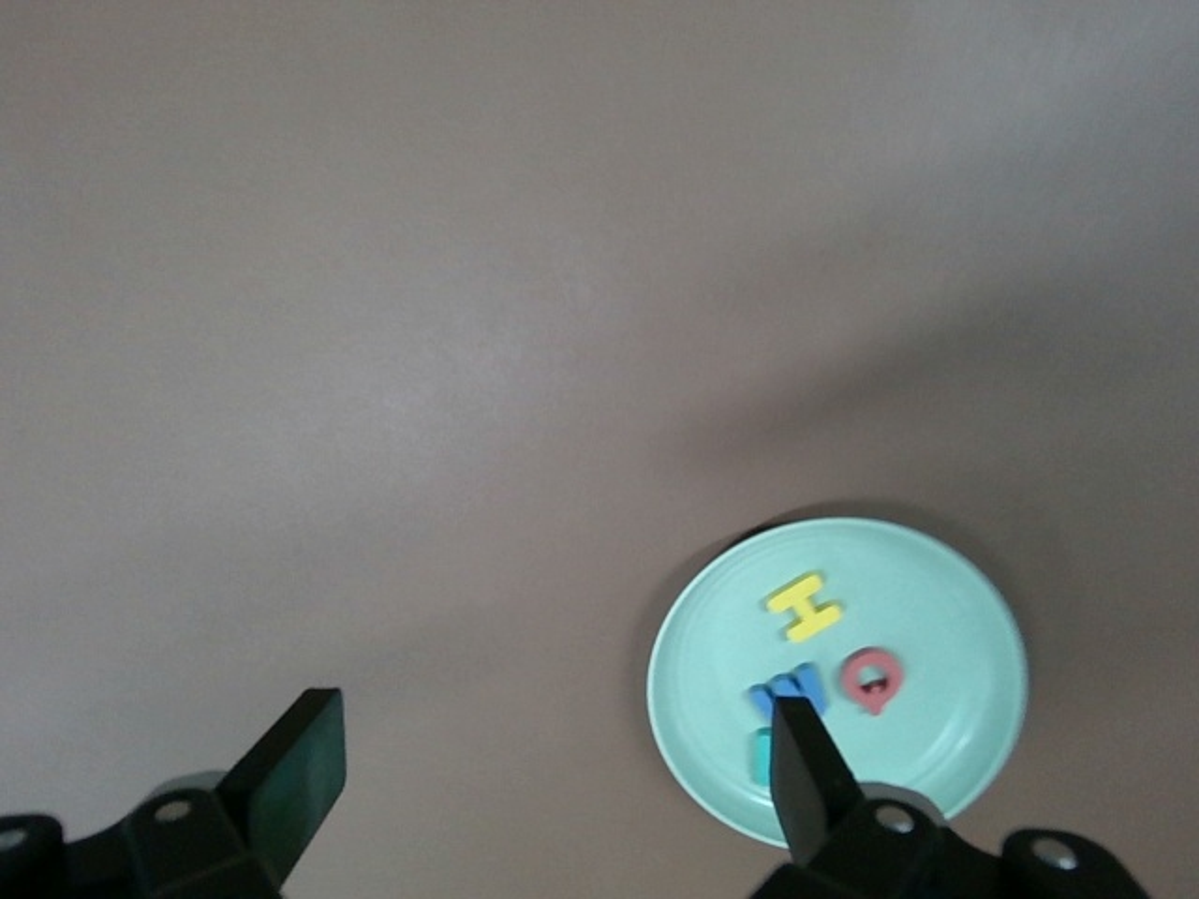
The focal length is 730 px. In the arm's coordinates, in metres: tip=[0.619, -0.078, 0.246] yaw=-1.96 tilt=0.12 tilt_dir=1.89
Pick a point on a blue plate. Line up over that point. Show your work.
Blue plate: at (902, 594)
Where the gripper would land: (628, 494)
Gap right in the picture ~ 0.151 m
Gap up in the picture ~ -0.056 m
Picture right, in the arm's axes = (cos(yaw), sin(yaw)) = (cos(-1.96), sin(-1.96)) = (-0.379, -0.925)
Picture up, in the arm's axes = (-sin(yaw), cos(yaw)) = (0.925, -0.379)
Move = gap right * picture right + gap up * picture up = 0.151 * (-0.379, -0.925) + (-0.056) * (0.925, -0.379) = (-0.109, -0.118) m
New position = tip + move = (0.619, -0.078) + (-0.109, -0.118) = (0.510, -0.196) m
Distance to move = sqrt((-0.109)**2 + (-0.118)**2) = 0.161 m
Lined up before moving (within 0.02 m)? 0.161 >= 0.02, so no
